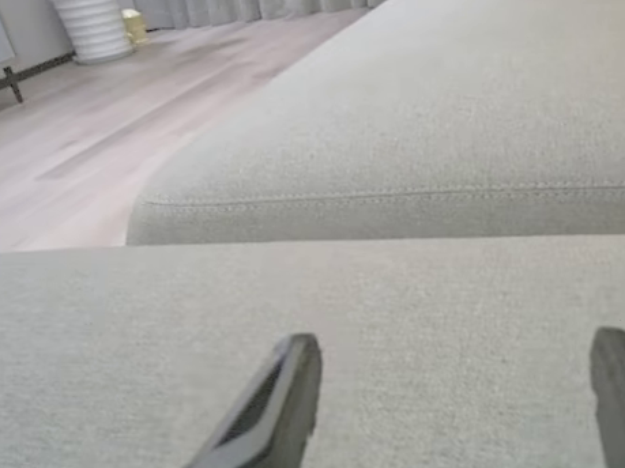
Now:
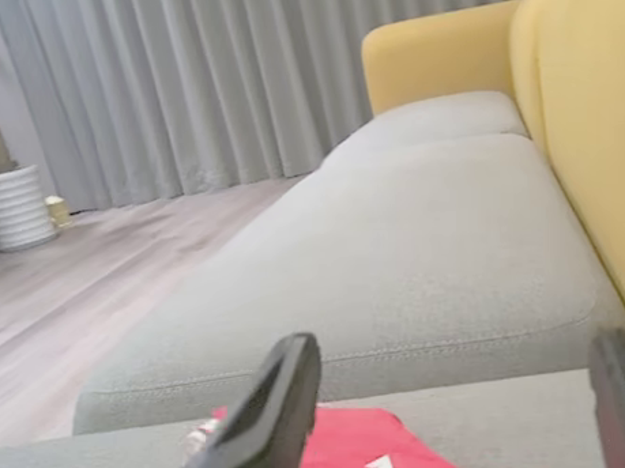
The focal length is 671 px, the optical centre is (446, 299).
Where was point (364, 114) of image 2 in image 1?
out of view
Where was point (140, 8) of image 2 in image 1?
out of view
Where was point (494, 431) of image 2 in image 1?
out of view
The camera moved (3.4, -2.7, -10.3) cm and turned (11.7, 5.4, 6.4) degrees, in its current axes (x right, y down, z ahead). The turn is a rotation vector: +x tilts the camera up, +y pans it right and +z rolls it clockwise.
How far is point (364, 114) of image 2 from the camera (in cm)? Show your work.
Match in image 1: out of view, so can't triangulate
Estimated depth ≈ 372.9 cm
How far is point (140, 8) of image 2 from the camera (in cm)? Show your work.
Match in image 1: out of view, so can't triangulate
Estimated depth ≈ 356.4 cm
